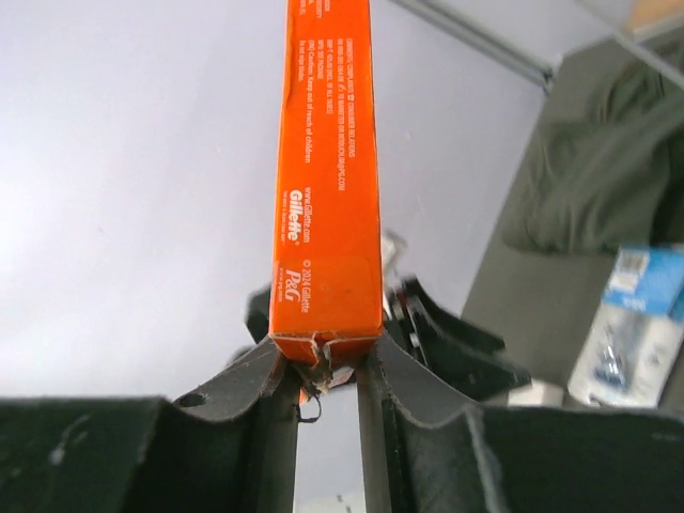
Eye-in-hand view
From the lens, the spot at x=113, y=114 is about 26 in away.
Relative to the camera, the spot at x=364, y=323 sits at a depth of 3 in.
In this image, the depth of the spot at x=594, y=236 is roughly 18 in.
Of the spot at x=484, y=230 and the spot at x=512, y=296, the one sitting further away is the spot at x=484, y=230.
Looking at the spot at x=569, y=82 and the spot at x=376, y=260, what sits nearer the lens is the spot at x=376, y=260.
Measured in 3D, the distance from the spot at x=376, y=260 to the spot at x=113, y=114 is 29 in.
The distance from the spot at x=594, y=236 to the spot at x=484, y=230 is 16 in.
